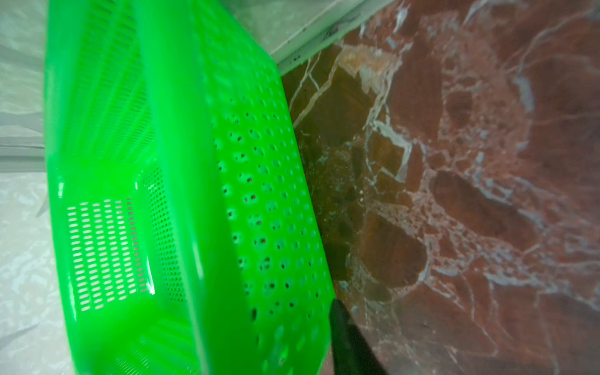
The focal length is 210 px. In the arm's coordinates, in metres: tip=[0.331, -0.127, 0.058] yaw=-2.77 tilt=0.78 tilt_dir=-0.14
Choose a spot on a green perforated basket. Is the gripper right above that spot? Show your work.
Green perforated basket: at (259, 194)
Spot straight below the gripper: (313, 290)
Error right in the picture ~ -0.008 m
Error up in the picture ~ 0.049 m
Picture right, in the arm's axes = (cos(yaw), sin(yaw)) = (cos(-2.77), sin(-2.77)) = (-0.932, -0.363)
Picture up, in the arm's axes = (-sin(yaw), cos(yaw)) = (0.363, -0.932)
Move = error right * picture right + error up * picture up = -0.008 * (-0.932, -0.363) + 0.049 * (0.363, -0.932) = (0.025, -0.043) m
Goal = tip + move = (0.331, -0.127) + (0.025, -0.043) = (0.356, -0.170) m
Length of the move = sqrt(0.025**2 + (-0.043)**2) = 0.050 m
Lined up (within 0.02 m)? 0.050 >= 0.02, so no
